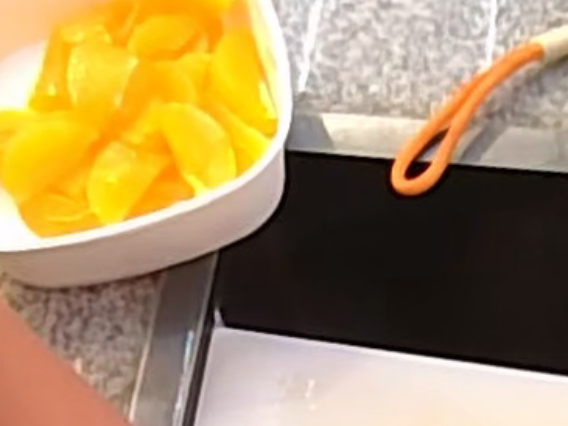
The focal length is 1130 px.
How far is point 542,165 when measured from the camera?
1.714 feet

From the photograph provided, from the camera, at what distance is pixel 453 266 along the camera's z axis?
58.8 cm

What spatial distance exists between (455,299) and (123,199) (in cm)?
20.0

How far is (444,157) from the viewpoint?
1.716ft

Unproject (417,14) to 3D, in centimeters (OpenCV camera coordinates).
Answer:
(6.8, -10.1, 57.4)

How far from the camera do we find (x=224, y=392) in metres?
0.498

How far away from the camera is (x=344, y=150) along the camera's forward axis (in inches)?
20.93

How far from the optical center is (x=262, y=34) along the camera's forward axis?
51.6cm

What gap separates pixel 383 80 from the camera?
556 millimetres

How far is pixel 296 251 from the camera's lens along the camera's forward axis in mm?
587

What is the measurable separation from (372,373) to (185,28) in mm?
187

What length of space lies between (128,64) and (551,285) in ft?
0.809

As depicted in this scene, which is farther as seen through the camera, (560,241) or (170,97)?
(560,241)

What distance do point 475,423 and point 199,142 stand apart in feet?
0.565

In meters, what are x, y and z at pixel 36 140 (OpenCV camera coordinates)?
(-0.109, -0.032, 0.510)

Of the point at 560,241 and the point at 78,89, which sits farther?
the point at 560,241

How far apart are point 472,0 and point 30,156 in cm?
23.3

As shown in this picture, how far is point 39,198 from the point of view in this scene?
0.514 m

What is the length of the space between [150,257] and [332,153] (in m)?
0.101

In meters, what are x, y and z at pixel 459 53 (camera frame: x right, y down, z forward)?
(0.087, -0.079, 0.559)
